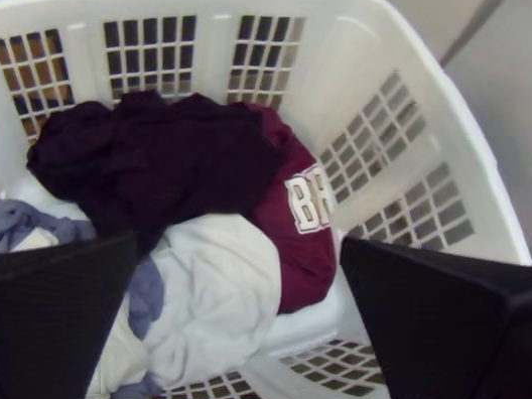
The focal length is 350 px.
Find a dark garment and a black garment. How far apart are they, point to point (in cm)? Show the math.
Dark garment: pixel (290, 215), depth ≈ 46.5 cm
Black garment: pixel (156, 162), depth ≈ 36.8 cm
Difference across the image ≈ 17.5 cm
Depth difference = 46.5 − 36.8 = 9.7 cm
Distance = √(difference across the image² + depth difference²) = √(17.5² + 9.7²) = 20.0 cm
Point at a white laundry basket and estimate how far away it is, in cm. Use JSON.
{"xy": [303, 46], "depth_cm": 40.3}
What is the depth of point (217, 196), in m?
0.399
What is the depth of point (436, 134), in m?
0.305
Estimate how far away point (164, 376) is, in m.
0.320
